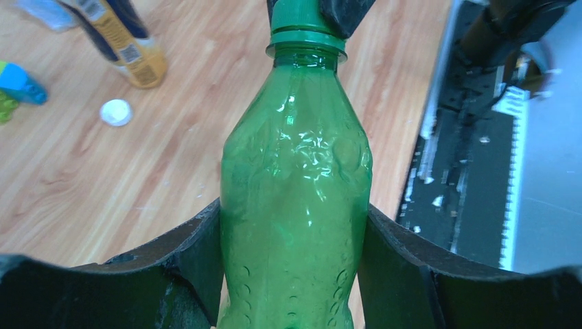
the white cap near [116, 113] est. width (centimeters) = 4
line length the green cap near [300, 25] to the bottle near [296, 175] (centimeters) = 5
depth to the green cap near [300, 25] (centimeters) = 10
